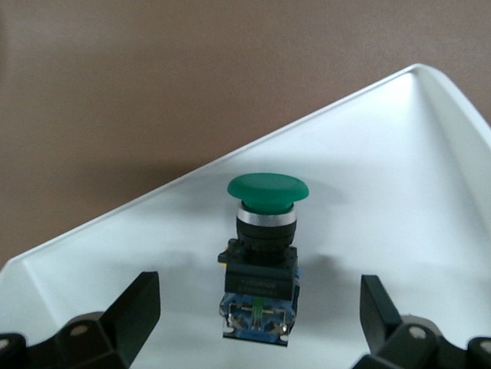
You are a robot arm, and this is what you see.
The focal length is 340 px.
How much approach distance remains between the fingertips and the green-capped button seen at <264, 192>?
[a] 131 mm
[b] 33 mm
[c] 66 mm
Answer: [b]
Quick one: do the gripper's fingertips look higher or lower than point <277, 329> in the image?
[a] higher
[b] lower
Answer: [a]
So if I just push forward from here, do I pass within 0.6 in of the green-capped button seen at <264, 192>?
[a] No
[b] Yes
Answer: [a]
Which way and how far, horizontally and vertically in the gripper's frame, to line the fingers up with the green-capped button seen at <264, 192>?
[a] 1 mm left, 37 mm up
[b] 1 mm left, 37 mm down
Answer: [a]
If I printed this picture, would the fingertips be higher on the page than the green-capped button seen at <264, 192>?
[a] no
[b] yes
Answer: [a]
